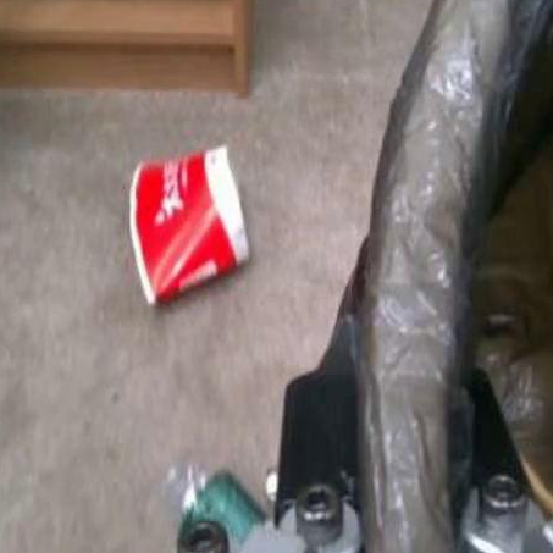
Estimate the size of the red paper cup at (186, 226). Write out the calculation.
Physical span ≈ 11.1 cm
Edges: (131, 237), (242, 215)
Span in the image = sqrt((242 - 131)^2 + (237 - 215)^2) = 113 px
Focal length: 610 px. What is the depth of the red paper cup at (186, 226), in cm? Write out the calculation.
Distance = focal length * physical span / span in the image = 610 * 11.1 / 113 = 59.9 cm
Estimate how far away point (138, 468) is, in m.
0.512
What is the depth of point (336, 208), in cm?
69.6
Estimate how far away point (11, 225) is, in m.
0.651
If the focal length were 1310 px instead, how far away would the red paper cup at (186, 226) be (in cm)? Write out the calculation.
Distance = focal length * physical span / span in the image = 1310 * 11.1 / 113 = 128.7 cm
